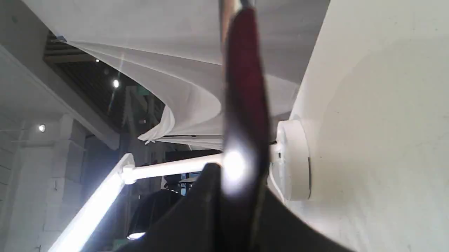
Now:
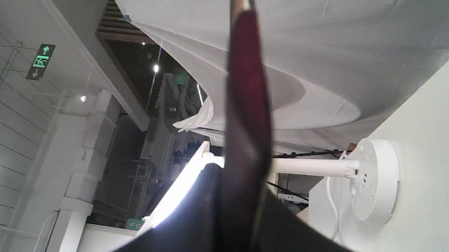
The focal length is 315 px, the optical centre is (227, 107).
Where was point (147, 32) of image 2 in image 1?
[85, 50]
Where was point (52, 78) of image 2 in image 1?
[8, 112]
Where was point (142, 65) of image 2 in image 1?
[101, 83]
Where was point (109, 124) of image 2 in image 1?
[77, 149]
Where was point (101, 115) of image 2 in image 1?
[66, 141]
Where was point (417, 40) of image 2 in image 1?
hidden
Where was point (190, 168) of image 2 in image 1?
[109, 186]
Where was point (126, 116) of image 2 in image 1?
[94, 138]
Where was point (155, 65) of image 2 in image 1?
[115, 80]
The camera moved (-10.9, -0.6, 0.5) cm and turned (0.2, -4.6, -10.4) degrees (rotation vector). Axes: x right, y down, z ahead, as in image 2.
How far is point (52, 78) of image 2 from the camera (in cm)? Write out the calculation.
Same point in image 1: (8, 112)
Lens distortion: small
With the camera's turn undone = (8, 112) rotated by (-0.2, 4.6, 10.4) degrees = (46, 77)
Disparity in x = 46 − 52 = -6 px, too small to triangulate
Depth by eye ≈ 472.6 cm
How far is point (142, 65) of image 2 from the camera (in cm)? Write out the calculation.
Same point in image 1: (101, 83)
Lens distortion: small
With the camera's turn undone = (101, 83) rotated by (-0.2, 4.6, 10.4) degrees = (135, 65)
Disparity in x = 135 − 142 = -7 px, too small to triangulate
Depth by eye ≈ 507.2 cm
